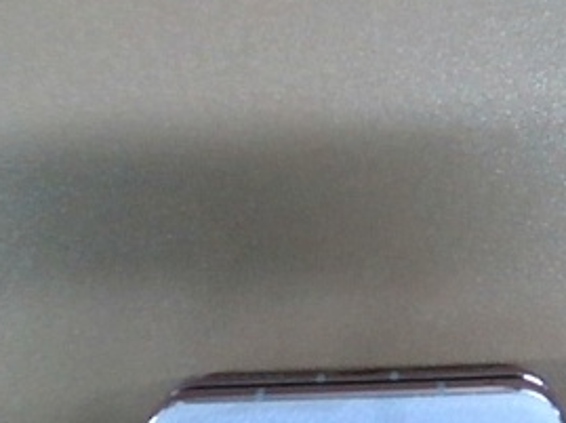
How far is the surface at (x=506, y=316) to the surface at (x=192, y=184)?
6.5 cm

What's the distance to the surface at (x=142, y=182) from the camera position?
16.3 cm

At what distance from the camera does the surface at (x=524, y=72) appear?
15.1 cm

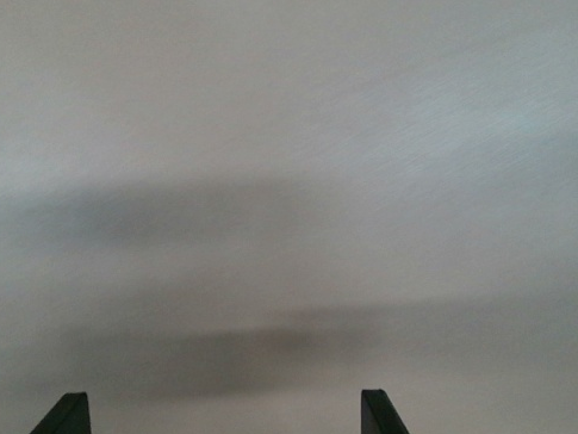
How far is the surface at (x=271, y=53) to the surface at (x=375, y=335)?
14.9 cm

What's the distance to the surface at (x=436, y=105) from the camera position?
22.6 cm

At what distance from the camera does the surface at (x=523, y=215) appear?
22.9 cm

